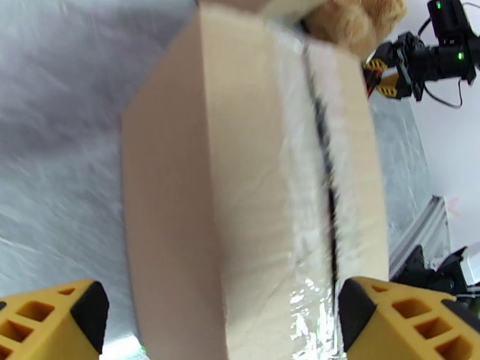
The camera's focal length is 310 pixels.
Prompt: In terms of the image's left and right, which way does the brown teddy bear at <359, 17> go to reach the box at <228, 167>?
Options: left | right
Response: left

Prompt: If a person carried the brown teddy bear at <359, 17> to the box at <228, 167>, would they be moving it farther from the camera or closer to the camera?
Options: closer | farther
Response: closer

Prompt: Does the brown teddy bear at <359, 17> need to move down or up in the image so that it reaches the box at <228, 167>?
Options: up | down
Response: down

